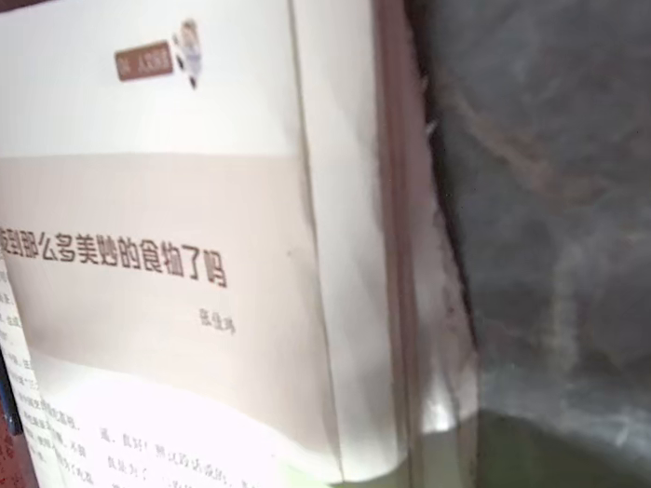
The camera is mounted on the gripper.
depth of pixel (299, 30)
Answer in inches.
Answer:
4.0in
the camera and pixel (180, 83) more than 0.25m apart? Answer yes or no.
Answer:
no
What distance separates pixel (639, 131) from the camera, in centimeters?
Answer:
7.8cm
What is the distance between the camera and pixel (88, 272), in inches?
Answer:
6.1in
